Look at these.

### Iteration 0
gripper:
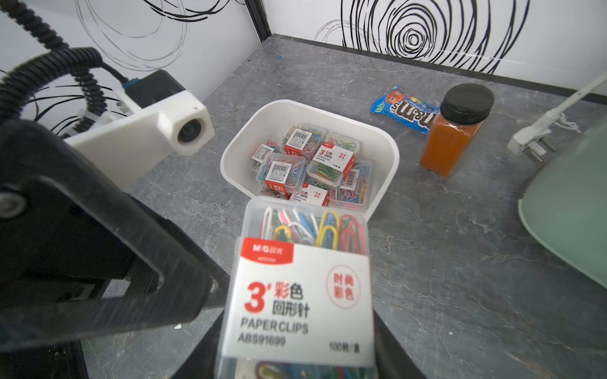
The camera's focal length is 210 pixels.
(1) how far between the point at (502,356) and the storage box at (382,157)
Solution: 22.1 centimetres

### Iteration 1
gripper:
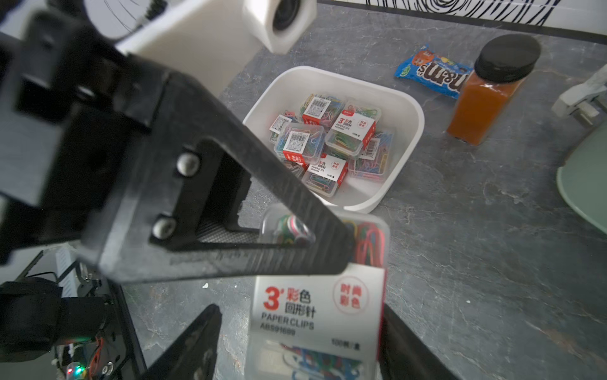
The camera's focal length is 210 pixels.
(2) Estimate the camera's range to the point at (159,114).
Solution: 6.5 centimetres
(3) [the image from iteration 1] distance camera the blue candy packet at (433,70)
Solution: 30.7 centimetres
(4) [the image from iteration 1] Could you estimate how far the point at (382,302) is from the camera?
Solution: 7.9 centimetres

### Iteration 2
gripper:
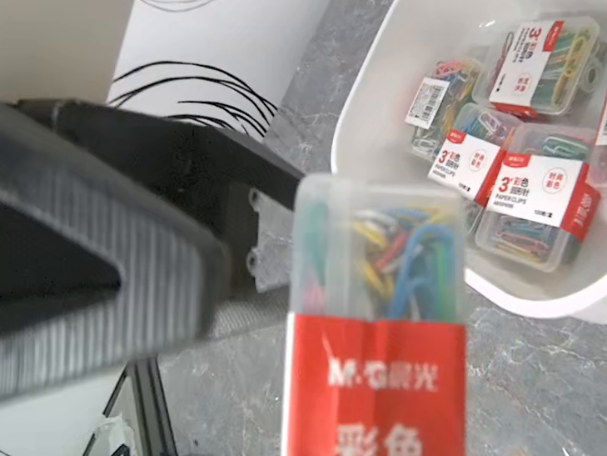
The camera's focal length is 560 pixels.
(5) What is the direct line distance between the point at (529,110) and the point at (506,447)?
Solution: 16.8 centimetres
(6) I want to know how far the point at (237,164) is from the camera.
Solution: 17.9 centimetres

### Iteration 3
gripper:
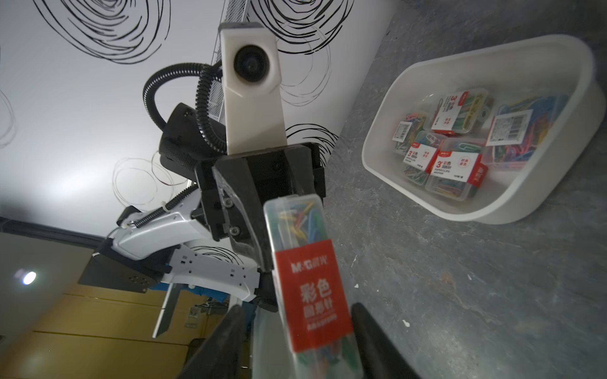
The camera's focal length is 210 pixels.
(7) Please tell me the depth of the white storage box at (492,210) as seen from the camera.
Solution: 17.6 centimetres
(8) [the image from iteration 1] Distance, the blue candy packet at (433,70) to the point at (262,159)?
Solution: 35.0 centimetres
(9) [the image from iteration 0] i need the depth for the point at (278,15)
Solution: 59.3 centimetres

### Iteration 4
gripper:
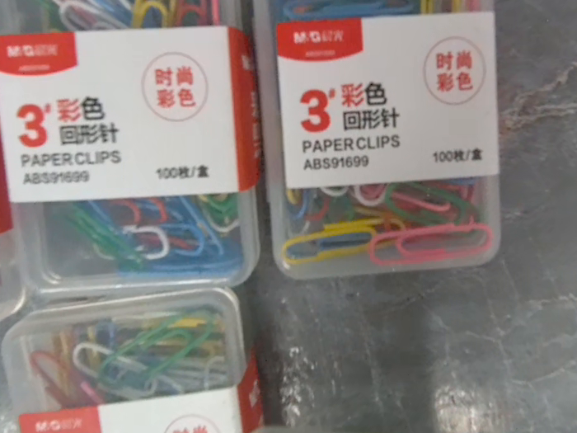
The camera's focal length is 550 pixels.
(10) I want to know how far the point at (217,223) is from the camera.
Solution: 12.4 centimetres
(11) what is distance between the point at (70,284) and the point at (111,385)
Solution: 2.3 centimetres

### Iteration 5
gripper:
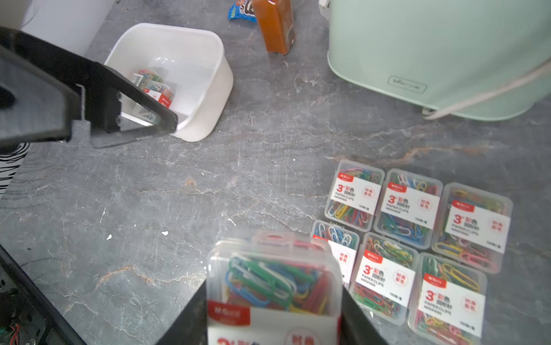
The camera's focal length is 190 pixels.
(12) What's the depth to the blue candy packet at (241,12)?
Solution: 36.1 centimetres
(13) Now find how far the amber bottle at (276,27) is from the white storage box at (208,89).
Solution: 13.1 centimetres
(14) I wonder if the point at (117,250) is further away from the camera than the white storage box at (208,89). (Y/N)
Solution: Y
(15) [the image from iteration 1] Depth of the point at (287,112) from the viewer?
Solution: 37.8 centimetres
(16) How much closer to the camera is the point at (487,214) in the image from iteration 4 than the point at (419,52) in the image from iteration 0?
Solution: 30.8 centimetres
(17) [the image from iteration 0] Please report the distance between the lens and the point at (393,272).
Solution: 25.8 centimetres
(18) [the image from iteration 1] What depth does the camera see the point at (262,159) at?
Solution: 7.2 centimetres
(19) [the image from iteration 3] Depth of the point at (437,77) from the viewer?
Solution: 29.8 centimetres
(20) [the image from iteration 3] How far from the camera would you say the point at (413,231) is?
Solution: 31.9 centimetres
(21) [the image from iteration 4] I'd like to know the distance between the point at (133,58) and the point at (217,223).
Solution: 3.6 centimetres
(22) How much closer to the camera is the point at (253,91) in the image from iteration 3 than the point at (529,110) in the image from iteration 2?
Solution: 15.4 centimetres
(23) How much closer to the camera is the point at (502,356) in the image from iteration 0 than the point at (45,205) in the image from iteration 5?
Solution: 20.1 centimetres
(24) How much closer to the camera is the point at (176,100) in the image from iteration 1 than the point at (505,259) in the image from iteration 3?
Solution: 14.5 centimetres
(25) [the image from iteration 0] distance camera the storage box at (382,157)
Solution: 28.7 centimetres
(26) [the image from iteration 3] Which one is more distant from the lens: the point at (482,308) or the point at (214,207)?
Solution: The point at (482,308)
